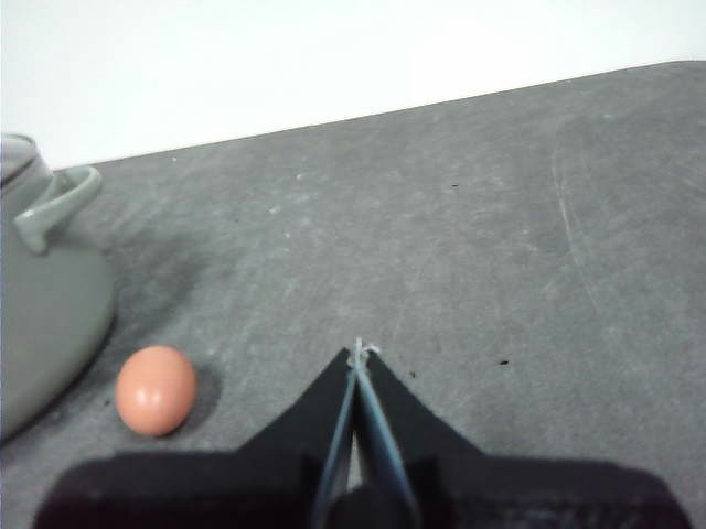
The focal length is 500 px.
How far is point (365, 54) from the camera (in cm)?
70.0
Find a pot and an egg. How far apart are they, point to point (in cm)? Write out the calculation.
Pot: at (44, 298), depth ≈ 29.8 cm
Egg: at (156, 389), depth ≈ 27.2 cm
Difference in the image plane ≈ 9.1 cm
Depth difference = 29.8 − 27.2 = 2.6 cm
Total distance = √(difference in the image plane² + depth difference²) = √(9.1² + 2.6²) = 9.5 cm
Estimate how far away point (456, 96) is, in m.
0.725
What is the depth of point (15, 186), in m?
0.290
